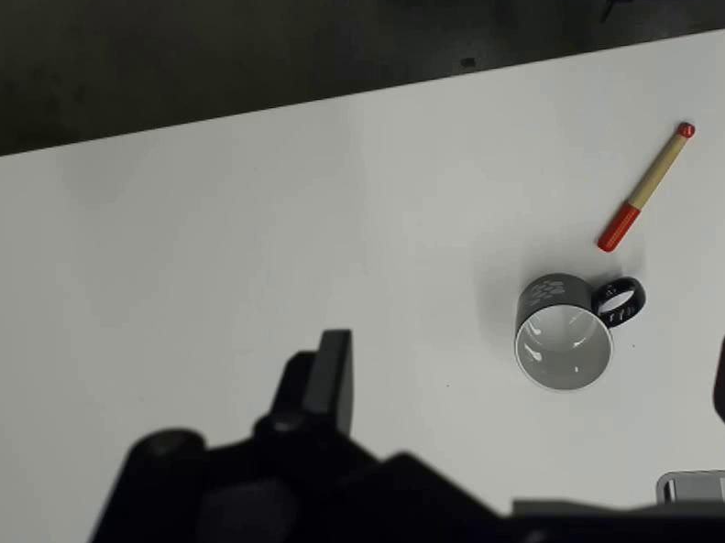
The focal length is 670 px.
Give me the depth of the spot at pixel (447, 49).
roughly 144 centimeters
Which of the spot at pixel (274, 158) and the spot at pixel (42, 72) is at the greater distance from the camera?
the spot at pixel (42, 72)
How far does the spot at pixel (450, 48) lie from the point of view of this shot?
roughly 144 centimeters
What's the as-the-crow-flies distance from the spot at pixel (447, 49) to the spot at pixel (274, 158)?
roughly 85 centimeters
